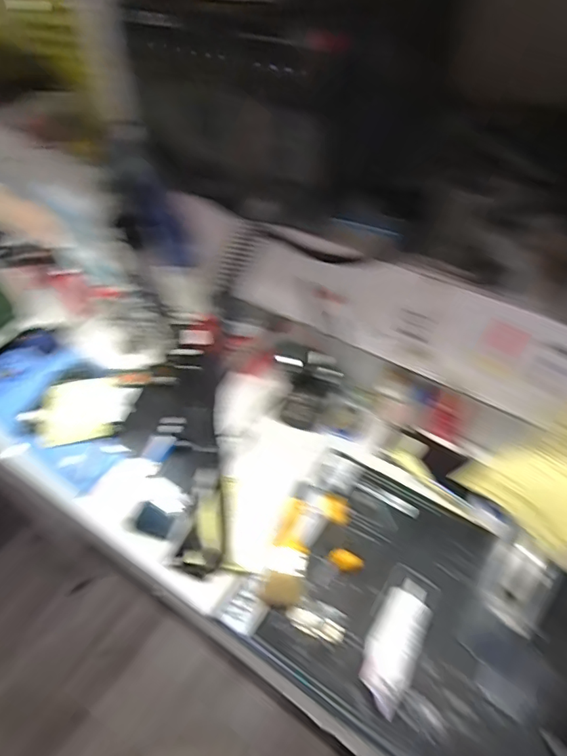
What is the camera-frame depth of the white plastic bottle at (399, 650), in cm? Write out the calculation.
Opposite edges: (417, 584), (377, 710)
Actual size across the view ≈ 17.2 cm
Size in the image = √((417 - 377)² + (710 - 584)²) = 132 px
Focal length ≈ 510 px
Depth = focal length × actual size / size in the image = 510 × 17.2 / 132 = 66.5 cm
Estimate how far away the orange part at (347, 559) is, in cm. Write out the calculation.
Opposite edges: (331, 550), (360, 570)
Actual size across the view ≈ 5.0 cm
Size in the image = √((360 - 331)² + (570 - 550)²) = 35 px
Depth = focal length × actual size / size in the image = 510 × 5.0 / 35 = 72.9 cm
